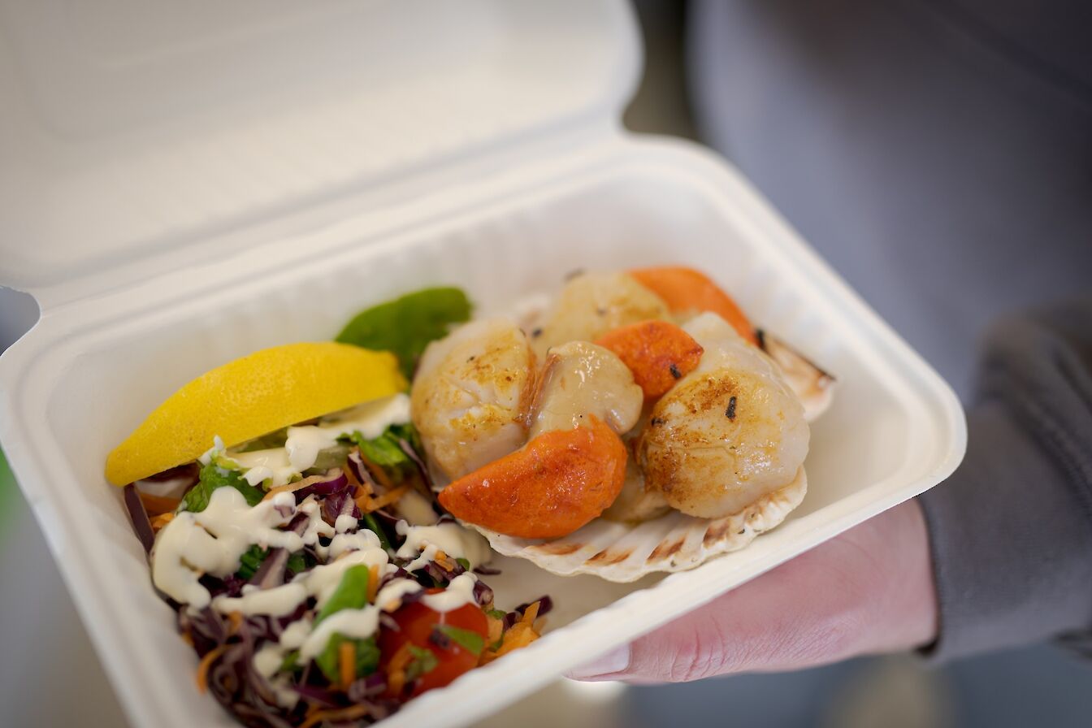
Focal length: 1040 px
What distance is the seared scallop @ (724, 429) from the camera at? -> 26.1 centimeters
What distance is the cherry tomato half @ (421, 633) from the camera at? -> 23.4 centimeters
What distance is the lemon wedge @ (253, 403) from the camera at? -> 26.7 centimeters
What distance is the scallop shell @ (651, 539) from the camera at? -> 27.6 centimeters
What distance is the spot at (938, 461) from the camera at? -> 26.7 centimeters
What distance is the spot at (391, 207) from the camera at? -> 33.0 centimeters
